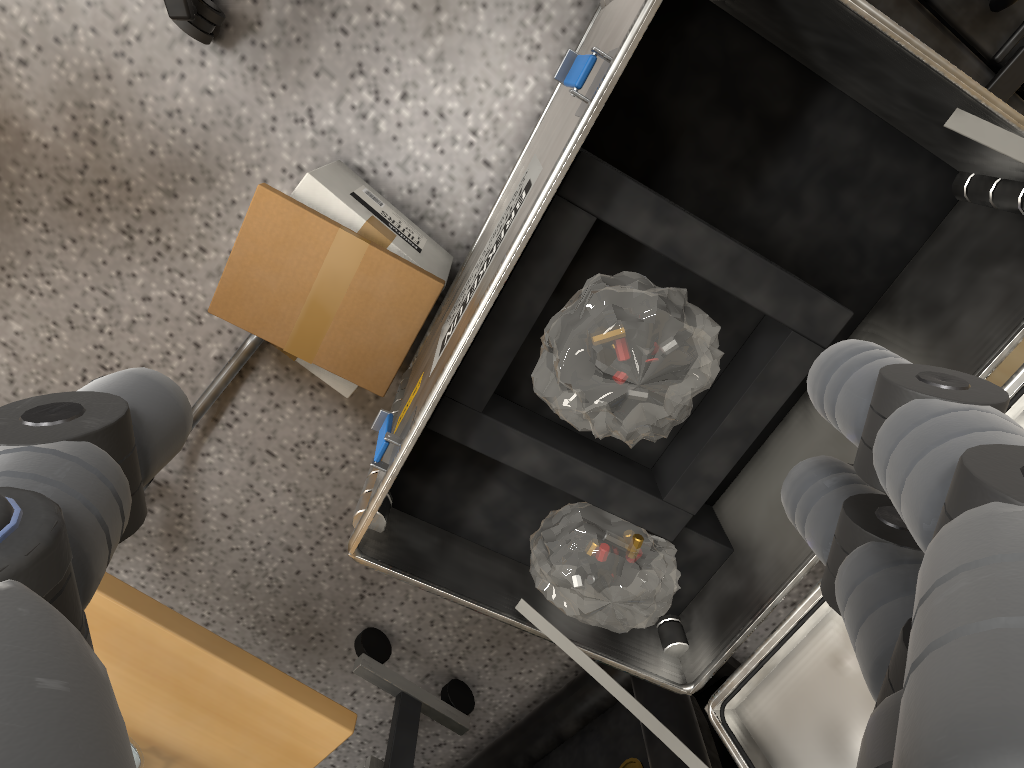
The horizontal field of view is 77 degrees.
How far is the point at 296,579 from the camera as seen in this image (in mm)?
1502

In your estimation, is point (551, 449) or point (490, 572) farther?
point (490, 572)

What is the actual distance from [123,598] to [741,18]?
89.0cm

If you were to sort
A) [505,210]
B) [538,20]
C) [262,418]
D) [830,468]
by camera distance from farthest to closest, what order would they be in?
[262,418], [538,20], [505,210], [830,468]

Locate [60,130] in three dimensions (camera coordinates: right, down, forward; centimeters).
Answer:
(-76.6, -43.0, 110.0)

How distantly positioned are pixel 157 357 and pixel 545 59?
0.914 metres

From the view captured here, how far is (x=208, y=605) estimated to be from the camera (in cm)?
153.0

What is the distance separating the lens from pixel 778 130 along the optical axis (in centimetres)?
80.5

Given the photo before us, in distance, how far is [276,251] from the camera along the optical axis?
0.964 meters

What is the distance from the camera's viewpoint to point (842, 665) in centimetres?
80.2

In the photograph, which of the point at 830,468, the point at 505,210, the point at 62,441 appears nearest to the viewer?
the point at 62,441

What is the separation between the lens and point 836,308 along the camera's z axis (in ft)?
2.372

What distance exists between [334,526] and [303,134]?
81.5cm

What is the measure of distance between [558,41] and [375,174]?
37.6cm

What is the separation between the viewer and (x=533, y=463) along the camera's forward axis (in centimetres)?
80.1

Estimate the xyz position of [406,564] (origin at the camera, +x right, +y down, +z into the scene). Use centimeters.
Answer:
(-13.3, 22.8, 82.0)

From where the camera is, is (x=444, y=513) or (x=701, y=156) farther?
(x=444, y=513)

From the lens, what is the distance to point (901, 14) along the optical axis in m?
0.768

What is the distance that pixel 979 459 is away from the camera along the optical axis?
8.9 cm

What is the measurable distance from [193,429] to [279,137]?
0.620 metres

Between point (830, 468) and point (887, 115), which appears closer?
point (830, 468)

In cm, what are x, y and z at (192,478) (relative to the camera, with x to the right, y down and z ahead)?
(-68.3, 20.2, 138.6)

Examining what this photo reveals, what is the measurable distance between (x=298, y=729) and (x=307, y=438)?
2.493 ft
